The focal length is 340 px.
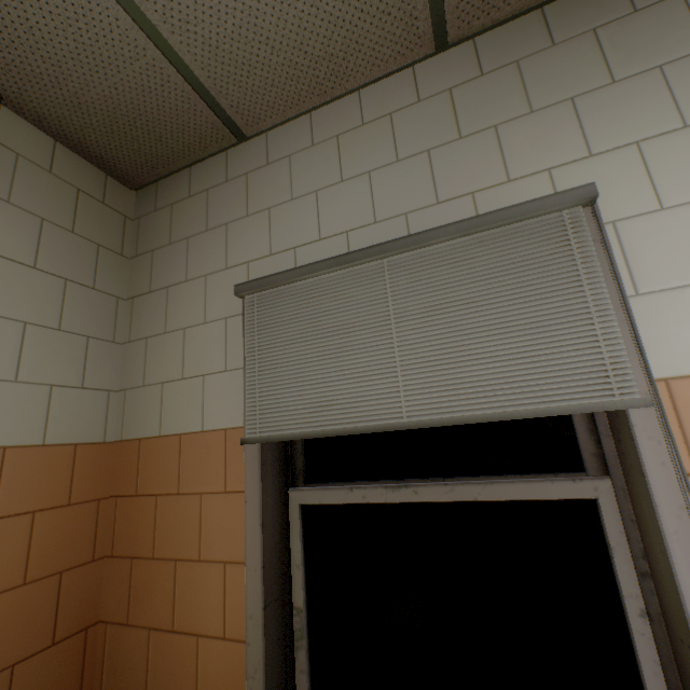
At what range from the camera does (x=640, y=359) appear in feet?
3.16

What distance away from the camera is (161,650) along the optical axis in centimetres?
135

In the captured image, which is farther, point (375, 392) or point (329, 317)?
point (329, 317)

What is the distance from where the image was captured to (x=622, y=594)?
0.97 m

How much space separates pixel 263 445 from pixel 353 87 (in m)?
1.61

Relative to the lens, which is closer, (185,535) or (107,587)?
(185,535)

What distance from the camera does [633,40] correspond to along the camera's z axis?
1.18 metres

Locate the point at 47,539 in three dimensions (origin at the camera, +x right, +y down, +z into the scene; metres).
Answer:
(-1.19, 0.78, 1.38)

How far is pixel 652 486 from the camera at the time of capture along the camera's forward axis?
0.90m

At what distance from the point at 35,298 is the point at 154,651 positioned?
5.03 feet

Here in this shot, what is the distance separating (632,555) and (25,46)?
2.66m

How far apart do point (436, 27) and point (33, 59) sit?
1577 millimetres

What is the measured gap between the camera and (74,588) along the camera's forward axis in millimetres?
1436

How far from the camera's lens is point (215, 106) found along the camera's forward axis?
1599mm

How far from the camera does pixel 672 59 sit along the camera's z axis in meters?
1.12

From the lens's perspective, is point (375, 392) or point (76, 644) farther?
point (76, 644)

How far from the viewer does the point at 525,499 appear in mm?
1099

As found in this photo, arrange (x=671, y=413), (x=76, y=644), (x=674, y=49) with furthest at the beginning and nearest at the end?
(x=76, y=644), (x=674, y=49), (x=671, y=413)

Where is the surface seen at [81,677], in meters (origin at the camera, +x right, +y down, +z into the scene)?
(-1.07, 1.35, 1.40)

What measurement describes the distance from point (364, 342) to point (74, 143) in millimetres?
1789

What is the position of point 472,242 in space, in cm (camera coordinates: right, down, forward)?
(43, -35, 116)

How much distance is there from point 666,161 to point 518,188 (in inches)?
16.2

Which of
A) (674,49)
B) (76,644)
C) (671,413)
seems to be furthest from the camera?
(76,644)
